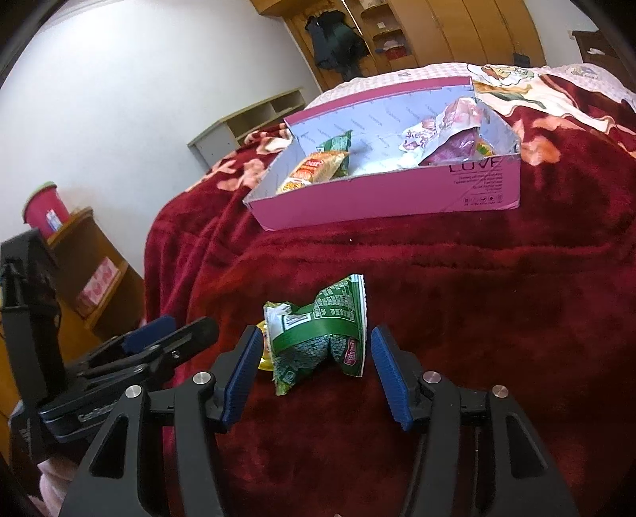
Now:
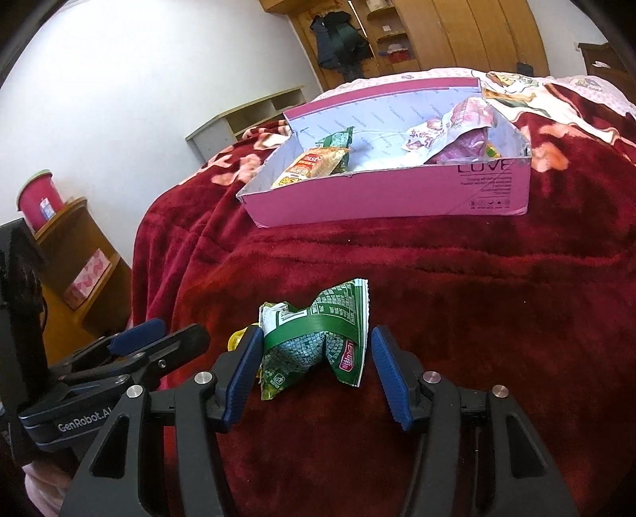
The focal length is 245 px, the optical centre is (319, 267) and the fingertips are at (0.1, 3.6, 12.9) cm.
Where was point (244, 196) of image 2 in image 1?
[251, 202]
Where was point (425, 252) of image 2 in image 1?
[421, 248]
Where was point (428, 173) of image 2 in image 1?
[422, 174]
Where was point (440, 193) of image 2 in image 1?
[434, 192]
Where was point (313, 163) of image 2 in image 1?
[315, 168]
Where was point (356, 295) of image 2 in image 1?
[354, 291]
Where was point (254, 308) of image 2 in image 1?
[261, 308]
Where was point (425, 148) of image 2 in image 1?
[421, 148]
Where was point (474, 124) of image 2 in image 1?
[464, 125]
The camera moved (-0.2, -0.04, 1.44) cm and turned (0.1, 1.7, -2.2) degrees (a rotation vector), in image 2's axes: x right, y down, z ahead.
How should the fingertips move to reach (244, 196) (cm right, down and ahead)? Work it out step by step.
Same point in image 1: (251, 202)
Lens distortion: small
Without the rotation = (251, 202) rotated by (-0.1, -1.7, 2.2) degrees = (246, 199)
Parallax in y = 199 - 196 = 3 px, too small to triangulate
Estimated depth ≈ 23.9 cm
Right of the camera ≈ -7.8 cm
Down from the camera ≈ -7.5 cm
Offset = (right, down, depth) - fingertips = (-7.8, -7.5, 23.9) - (0.1, 3.6, 12.9) = (-7.9, -11.1, 11.0) cm
If I closed now, would that point be between the fingertips? no
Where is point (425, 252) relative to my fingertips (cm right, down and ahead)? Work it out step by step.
Same point in image 1: (421, 248)
Lens distortion: small
Without the rotation = (421, 248) rotated by (-0.1, -1.7, 2.2) degrees = (413, 252)
Parallax in x = 413 - 425 = -12 px
Pixels from centre = 413 - 319 = 94 px
Depth = (focal length × move right - pixels from centre × move ahead) / parallax = (245 × (-0.2) - 94 × 1.44) / (-12) = (-49 - 135.36) / (-12) = -184.36 / (-12) = 15.4 cm
Right of the camera ≈ 7.1 cm
Down from the camera ≈ -1.0 cm
Offset = (right, down, depth) - fingertips = (7.1, -1.0, 15.4) - (0.1, 3.6, 12.9) = (7.0, -4.6, 2.5) cm
If I closed now, would that point be between the fingertips? no
